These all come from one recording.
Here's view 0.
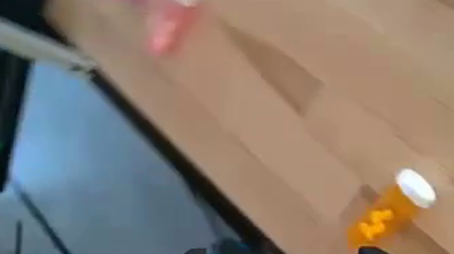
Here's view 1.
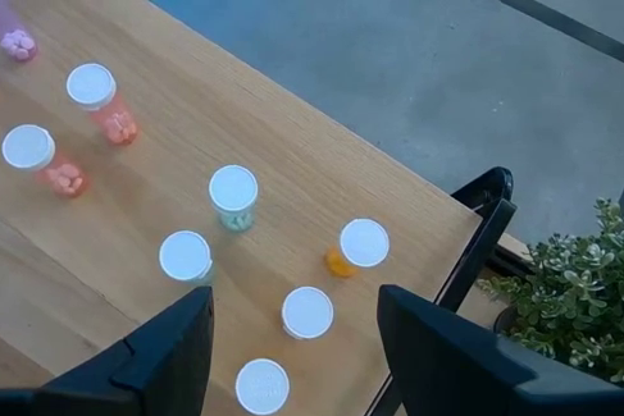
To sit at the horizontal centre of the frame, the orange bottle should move right.
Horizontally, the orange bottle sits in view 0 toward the right.
